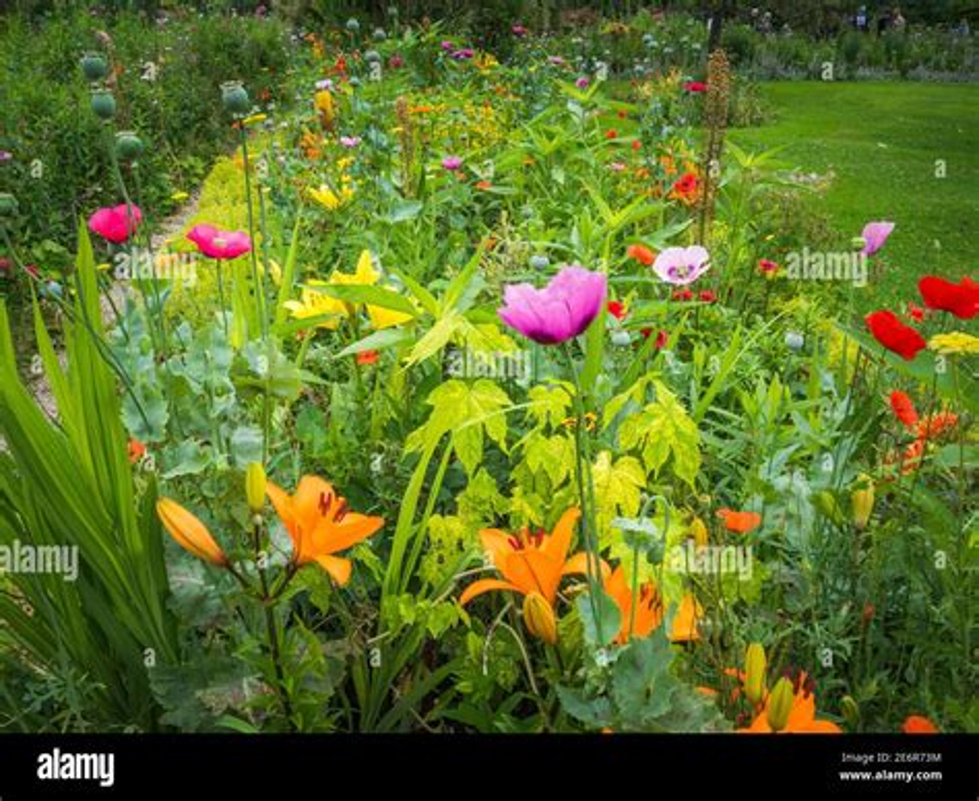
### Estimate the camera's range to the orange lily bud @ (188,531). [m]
1.450 m

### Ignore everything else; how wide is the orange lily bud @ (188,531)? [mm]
29 mm

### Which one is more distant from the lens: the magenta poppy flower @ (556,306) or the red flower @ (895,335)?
The red flower

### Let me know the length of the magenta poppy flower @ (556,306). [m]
0.099 m

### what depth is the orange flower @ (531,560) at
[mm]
1547 mm

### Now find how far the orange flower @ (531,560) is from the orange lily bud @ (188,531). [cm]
34.3 cm

